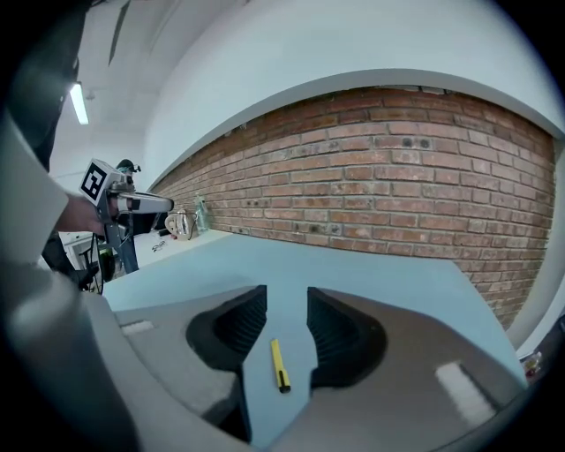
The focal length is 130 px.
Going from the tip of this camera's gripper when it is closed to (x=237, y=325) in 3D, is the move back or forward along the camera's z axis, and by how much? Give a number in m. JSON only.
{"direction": "back", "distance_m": 0.040}

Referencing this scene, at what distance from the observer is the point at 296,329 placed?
0.218 metres

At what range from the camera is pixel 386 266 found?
38.0cm

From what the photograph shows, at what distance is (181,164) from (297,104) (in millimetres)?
1342

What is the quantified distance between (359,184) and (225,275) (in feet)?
1.909

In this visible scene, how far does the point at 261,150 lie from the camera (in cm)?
63.6

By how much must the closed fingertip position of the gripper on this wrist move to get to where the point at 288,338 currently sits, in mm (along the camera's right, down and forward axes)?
(13, 161, 93)

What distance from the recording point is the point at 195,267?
0.459m

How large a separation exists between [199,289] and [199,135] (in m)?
0.879

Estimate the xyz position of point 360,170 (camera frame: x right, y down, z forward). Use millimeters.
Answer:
(283, -192, 442)

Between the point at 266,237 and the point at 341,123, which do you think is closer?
the point at 341,123

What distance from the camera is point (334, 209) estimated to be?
20.69 inches

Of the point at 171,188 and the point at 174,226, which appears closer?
the point at 174,226

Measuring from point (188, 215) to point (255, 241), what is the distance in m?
0.516

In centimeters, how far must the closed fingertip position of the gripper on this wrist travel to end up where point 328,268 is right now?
36.1

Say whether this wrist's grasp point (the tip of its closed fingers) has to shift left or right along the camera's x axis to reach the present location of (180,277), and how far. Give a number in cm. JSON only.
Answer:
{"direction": "left", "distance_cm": 36.3}

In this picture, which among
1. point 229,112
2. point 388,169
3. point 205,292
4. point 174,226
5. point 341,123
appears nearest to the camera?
point 205,292

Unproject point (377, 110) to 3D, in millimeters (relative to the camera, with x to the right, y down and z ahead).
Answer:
(345, -415, 349)

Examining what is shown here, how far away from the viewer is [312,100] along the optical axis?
1.480ft

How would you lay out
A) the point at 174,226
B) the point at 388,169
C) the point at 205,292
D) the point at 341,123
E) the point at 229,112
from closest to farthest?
the point at 205,292 → the point at 388,169 → the point at 341,123 → the point at 229,112 → the point at 174,226

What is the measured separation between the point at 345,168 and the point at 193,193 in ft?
4.134

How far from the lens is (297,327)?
8.72 inches

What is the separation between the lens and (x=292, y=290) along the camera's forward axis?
338 mm

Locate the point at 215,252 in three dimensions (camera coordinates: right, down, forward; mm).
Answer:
(-330, 148, 591)

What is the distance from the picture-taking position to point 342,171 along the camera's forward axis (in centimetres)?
47.7

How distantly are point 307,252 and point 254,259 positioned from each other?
0.220 metres
